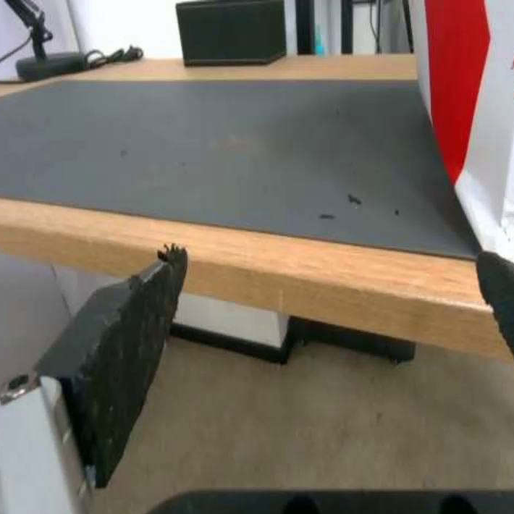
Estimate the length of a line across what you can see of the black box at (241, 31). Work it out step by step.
True span ≈ 23.0 cm
Endpoints: (179, 33), (284, 31)
Span in the image = √((284 − 179)² + (33 − 31)²) = 105 px
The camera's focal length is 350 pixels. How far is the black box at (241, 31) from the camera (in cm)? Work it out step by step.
Depth = focal length × true span / span in the image = 350 × 23.0 / 105 = 76.7 cm
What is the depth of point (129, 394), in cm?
9.2
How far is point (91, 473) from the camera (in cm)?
7.7
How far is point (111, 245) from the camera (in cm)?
25.9
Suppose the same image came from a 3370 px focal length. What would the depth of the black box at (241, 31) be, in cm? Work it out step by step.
Depth = focal length × true span / span in the image = 3370 × 23.0 / 105 = 738.2 cm
